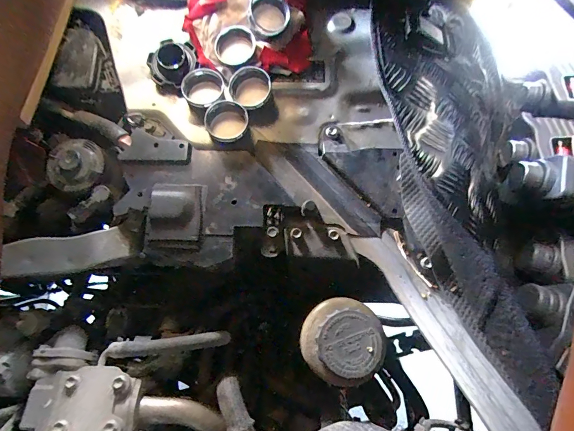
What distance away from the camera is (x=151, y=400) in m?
0.346

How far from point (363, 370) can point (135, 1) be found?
548mm

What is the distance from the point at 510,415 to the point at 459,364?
0.171 feet

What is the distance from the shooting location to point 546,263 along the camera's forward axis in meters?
0.510

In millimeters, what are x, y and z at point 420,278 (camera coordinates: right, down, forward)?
(142, 67, 378)

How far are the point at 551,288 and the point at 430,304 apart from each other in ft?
0.749

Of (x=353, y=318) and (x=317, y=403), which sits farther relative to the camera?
(x=317, y=403)

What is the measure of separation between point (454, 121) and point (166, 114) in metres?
0.355

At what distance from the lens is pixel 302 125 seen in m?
0.429

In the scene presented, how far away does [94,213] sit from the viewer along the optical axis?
0.398 m

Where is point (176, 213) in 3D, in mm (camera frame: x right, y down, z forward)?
(-121, -2, 375)

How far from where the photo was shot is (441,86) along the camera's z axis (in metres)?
0.449

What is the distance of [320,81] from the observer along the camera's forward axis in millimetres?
444

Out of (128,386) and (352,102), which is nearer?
(128,386)

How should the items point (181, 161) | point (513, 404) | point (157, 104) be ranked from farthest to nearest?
1. point (157, 104)
2. point (181, 161)
3. point (513, 404)

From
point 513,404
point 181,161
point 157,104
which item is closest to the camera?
point 513,404

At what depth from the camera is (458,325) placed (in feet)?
1.174

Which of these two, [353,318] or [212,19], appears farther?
[212,19]

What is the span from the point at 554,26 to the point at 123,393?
4.098 feet

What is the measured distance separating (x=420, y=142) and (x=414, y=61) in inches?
4.87

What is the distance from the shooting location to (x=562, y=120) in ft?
1.912

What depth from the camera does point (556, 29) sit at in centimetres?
94.7

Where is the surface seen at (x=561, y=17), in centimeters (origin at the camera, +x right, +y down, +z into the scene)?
(70.3, -50.9, 92.9)
